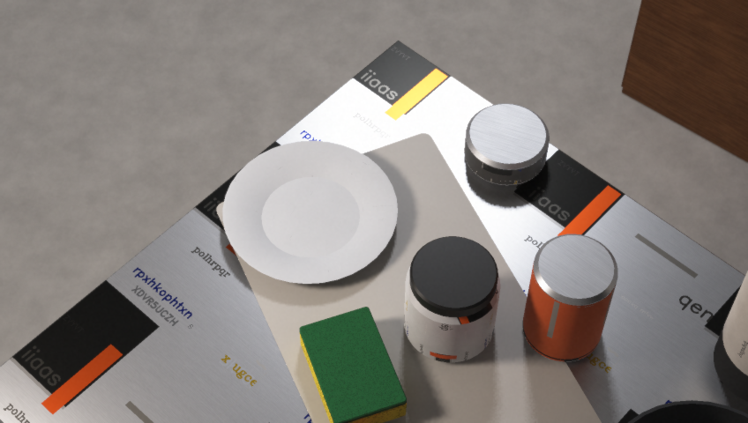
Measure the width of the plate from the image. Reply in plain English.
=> About 17.1 cm, judging by the image.
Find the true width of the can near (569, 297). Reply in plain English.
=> Probably around 7.1 cm.
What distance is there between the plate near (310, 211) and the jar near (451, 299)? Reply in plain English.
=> I get 22.3 cm.
